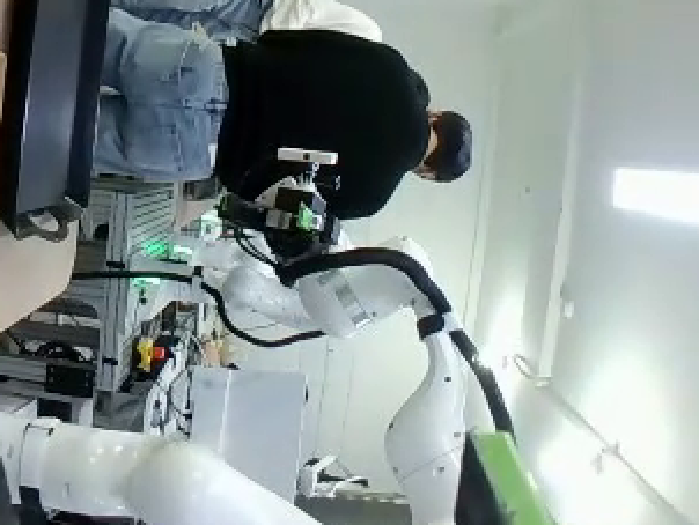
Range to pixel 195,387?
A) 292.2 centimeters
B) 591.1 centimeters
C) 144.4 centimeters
A
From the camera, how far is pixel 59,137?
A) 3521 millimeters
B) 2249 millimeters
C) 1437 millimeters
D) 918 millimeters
D
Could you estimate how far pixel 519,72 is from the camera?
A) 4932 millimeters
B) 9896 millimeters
A
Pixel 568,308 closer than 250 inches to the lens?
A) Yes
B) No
A
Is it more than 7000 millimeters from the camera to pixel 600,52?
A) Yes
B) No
B
